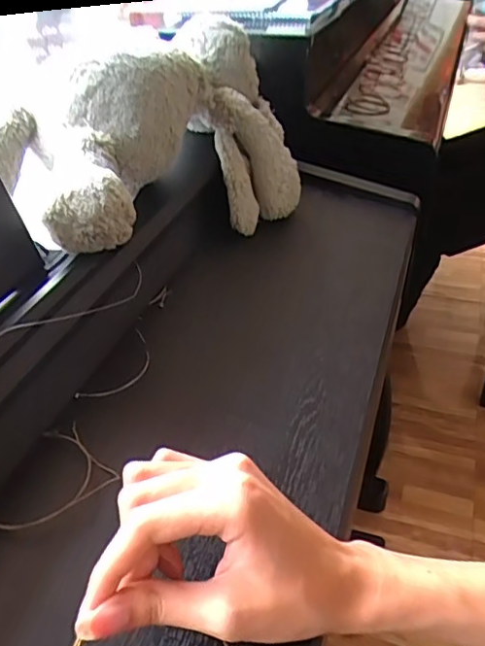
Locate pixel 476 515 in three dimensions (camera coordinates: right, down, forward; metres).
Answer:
(0.482, 0.396, 1.183)

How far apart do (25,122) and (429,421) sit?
1.180 m

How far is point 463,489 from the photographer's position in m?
1.232

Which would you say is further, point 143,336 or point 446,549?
point 446,549

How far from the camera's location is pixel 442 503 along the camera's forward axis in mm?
1206

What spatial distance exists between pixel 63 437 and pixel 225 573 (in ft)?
0.512

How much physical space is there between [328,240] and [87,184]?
288 millimetres

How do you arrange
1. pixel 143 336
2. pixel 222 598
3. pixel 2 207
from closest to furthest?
pixel 222 598, pixel 2 207, pixel 143 336

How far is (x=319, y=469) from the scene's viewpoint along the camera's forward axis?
377mm

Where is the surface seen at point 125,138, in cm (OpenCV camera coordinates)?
(-9.7, -15.3, 47.5)

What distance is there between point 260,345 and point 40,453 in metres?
0.190

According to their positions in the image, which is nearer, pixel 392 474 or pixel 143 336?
pixel 143 336

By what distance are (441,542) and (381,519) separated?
0.122 metres

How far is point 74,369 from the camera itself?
1.318 feet

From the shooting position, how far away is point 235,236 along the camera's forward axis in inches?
23.03

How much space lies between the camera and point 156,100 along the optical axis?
1.637 ft

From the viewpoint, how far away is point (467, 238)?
1317 mm

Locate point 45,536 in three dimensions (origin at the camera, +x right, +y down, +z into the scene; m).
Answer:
(-0.113, 0.122, 0.324)

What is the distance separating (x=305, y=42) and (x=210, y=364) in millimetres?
575

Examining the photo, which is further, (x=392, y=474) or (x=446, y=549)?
(x=392, y=474)

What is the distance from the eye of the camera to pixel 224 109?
0.600m

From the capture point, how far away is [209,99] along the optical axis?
0.600m

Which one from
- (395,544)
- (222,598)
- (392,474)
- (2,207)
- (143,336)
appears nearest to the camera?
(222,598)
